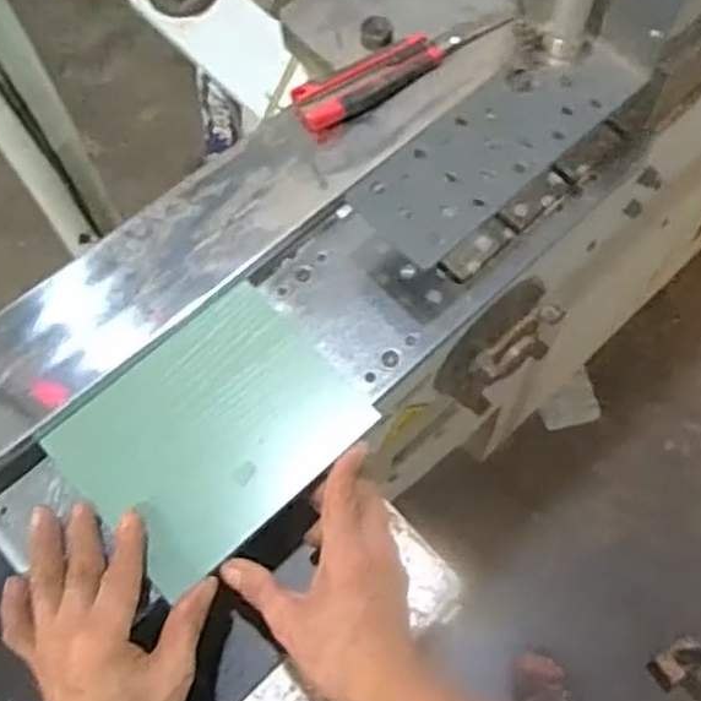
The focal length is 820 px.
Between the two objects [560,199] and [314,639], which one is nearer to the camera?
[314,639]

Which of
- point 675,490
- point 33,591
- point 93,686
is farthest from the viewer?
point 675,490

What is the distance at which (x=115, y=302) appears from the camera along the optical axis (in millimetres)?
590

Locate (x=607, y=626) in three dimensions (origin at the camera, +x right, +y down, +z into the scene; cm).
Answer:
(45.0, 48.4, 142.1)

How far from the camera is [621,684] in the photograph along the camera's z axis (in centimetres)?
138.9

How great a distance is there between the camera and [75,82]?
1.848 metres

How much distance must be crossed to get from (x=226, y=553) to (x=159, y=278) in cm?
20.2

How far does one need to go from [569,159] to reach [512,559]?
976 millimetres

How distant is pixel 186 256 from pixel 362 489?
21.2 centimetres

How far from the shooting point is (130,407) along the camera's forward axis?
0.570 meters

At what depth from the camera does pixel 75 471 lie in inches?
21.77

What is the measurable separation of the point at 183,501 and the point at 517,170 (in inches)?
12.30

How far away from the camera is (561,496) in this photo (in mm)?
1470

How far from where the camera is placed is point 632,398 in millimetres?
1539

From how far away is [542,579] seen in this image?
4.743 feet

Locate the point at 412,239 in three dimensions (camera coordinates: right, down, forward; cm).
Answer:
(4.1, -7.4, 54.4)

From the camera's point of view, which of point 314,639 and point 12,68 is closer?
point 314,639

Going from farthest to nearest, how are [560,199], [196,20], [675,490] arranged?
[675,490] > [196,20] > [560,199]

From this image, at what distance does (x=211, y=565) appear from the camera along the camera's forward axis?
1.718 ft

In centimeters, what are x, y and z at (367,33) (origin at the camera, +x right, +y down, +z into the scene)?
(1.4, -25.6, 65.9)

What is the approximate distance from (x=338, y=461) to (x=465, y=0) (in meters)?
0.404

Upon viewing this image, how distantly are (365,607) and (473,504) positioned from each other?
0.997 m

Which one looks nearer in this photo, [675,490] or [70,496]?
[70,496]
